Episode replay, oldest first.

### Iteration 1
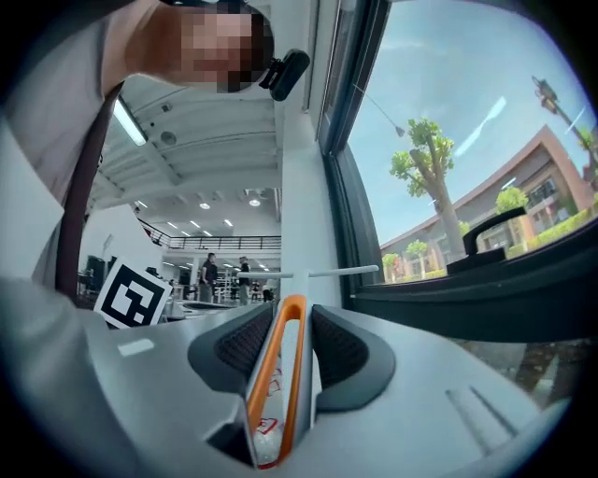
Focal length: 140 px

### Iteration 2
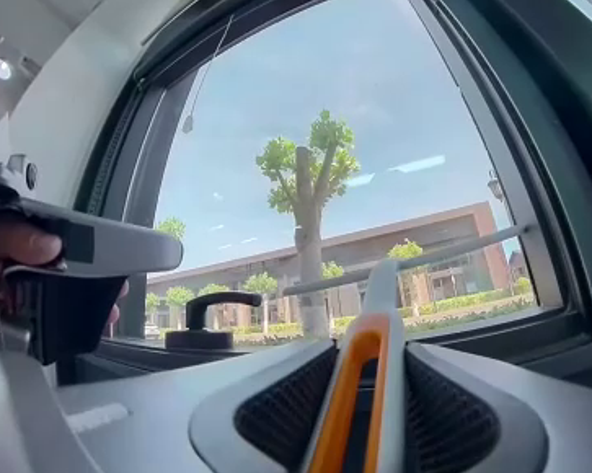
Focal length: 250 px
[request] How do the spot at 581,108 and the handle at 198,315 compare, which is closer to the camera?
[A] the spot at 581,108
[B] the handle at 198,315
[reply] A
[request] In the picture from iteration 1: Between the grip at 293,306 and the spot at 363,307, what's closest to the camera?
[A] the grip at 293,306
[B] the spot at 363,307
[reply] A
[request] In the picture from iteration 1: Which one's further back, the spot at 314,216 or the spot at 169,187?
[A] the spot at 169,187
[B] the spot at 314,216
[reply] A
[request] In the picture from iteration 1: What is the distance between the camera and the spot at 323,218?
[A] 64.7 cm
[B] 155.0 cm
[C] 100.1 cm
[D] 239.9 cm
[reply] A
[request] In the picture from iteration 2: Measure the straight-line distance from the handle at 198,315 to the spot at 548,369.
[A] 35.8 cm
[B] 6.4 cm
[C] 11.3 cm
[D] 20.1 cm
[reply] A
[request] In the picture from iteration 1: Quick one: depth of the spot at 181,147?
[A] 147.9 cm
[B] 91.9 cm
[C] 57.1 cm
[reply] A
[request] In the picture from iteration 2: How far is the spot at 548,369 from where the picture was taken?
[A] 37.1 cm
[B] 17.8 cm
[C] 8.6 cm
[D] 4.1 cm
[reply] C
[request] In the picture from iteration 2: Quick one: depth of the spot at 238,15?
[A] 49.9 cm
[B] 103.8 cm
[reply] A
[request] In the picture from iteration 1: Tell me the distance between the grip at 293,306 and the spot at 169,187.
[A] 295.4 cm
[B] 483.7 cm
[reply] A
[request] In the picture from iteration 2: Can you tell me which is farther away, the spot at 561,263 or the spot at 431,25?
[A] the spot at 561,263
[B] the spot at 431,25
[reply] B
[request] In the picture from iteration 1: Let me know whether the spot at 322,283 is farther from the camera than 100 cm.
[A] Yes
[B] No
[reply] B
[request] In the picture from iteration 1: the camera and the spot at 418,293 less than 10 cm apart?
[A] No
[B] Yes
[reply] A
